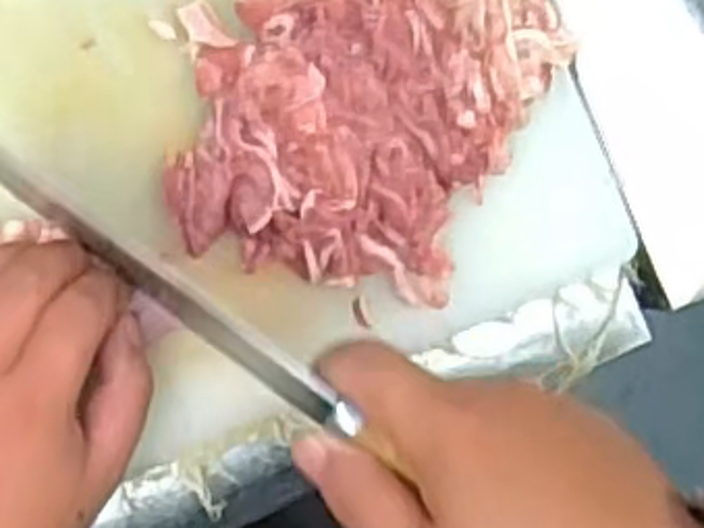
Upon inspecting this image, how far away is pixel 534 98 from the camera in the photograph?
1.678ft

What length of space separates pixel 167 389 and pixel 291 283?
0.069 m

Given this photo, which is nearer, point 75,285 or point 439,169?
point 75,285

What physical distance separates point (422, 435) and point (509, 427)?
0.028 m

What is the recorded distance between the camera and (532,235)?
52.9 centimetres

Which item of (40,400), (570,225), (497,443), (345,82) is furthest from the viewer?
(570,225)

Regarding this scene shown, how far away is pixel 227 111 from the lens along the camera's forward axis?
0.497m

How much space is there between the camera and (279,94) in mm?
488

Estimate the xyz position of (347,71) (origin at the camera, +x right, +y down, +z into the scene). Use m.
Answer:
(-0.002, -0.077, 0.486)

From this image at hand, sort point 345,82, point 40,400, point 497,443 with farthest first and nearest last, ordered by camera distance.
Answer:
1. point 345,82
2. point 40,400
3. point 497,443

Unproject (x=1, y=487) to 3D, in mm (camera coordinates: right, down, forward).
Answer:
(-127, 81, 441)

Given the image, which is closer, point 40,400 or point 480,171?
point 40,400

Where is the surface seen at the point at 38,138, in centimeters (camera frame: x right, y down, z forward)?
(-13.0, -5.2, 49.7)

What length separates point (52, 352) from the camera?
0.444 metres

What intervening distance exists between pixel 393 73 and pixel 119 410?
172 millimetres

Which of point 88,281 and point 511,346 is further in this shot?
point 511,346

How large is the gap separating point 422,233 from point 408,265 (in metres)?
0.015

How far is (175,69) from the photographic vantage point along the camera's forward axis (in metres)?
0.504

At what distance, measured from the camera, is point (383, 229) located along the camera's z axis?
1.672ft

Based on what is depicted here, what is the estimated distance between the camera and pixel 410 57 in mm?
484

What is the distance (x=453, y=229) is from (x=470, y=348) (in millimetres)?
57

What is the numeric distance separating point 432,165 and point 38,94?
0.166m

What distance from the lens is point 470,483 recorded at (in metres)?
0.375
